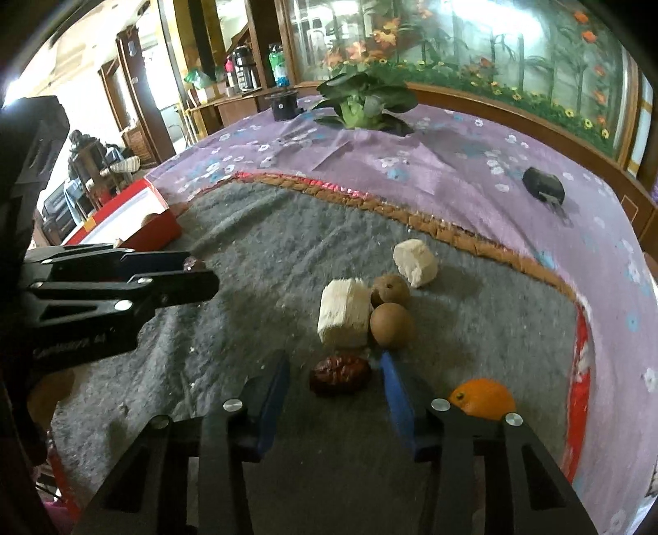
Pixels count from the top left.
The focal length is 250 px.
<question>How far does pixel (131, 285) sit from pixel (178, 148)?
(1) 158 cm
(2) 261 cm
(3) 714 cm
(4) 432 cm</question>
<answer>4</answer>
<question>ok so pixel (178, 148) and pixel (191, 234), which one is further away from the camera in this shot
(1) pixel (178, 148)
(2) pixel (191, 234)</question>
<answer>1</answer>
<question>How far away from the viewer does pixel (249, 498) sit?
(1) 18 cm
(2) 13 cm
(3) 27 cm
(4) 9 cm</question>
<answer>4</answer>
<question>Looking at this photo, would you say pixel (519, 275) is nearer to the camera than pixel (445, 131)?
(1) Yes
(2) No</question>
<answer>1</answer>
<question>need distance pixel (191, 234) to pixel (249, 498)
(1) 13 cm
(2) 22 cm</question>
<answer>2</answer>
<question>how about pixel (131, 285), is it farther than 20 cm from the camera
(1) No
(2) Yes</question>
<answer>1</answer>
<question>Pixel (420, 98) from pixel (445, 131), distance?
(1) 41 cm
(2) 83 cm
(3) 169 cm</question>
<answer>2</answer>
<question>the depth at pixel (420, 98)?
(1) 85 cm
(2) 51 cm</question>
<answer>1</answer>
